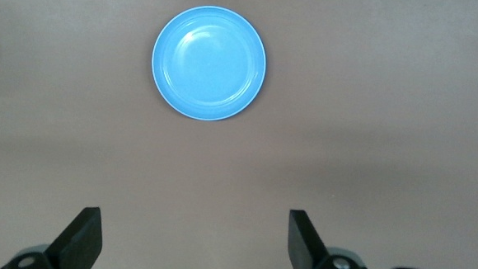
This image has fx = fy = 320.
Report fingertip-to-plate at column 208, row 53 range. About 0.428 m
